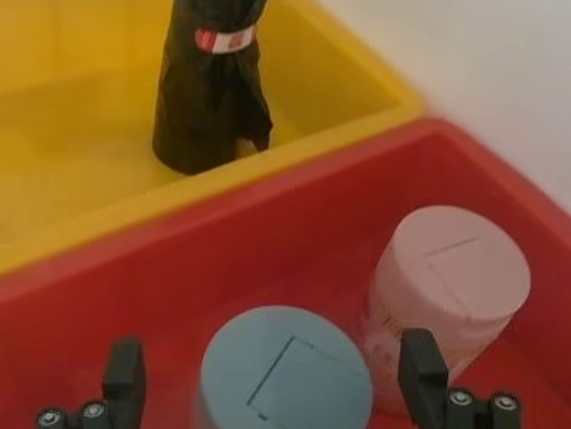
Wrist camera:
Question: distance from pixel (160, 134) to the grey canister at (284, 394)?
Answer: about 187 mm

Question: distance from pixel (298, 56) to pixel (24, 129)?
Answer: about 157 mm

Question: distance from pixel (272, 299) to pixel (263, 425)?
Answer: about 121 mm

